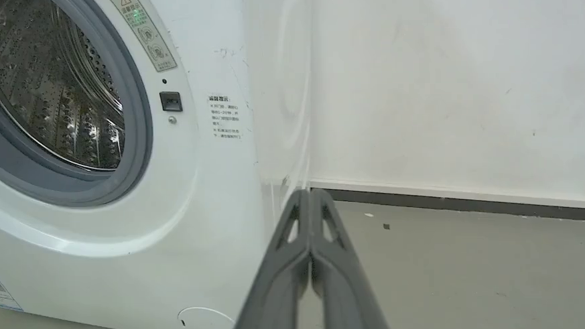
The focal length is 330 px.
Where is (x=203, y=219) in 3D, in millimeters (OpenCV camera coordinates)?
(-116, 72, 430)

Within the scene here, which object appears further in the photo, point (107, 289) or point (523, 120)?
point (523, 120)

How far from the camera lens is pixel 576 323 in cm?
62.3

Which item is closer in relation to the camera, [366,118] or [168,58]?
[168,58]

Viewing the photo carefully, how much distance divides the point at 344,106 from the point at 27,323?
34.18 inches

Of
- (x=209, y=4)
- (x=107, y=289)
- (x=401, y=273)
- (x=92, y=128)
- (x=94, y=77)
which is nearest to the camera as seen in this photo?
(x=209, y=4)

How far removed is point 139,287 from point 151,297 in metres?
0.03

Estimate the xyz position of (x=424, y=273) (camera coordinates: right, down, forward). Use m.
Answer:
(0.313, 0.259, 0.756)

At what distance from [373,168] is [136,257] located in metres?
0.65

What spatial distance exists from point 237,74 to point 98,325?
2.091ft

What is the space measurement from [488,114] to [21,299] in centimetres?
111.1

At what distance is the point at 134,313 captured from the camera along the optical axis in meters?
0.58

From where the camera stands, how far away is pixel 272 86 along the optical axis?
1.372 feet

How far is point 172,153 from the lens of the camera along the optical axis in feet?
1.35

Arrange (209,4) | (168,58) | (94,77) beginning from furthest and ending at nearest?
1. (94,77)
2. (168,58)
3. (209,4)

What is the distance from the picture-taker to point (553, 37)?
701 mm

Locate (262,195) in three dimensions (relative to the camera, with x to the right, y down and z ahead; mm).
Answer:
(-37, 38, 400)

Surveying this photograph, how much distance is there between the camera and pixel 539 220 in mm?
895

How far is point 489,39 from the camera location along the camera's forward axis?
2.387 ft

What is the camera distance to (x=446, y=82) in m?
0.79

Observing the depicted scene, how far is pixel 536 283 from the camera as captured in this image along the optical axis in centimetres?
71.3

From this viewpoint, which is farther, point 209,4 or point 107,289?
point 107,289

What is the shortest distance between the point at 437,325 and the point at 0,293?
0.88 meters
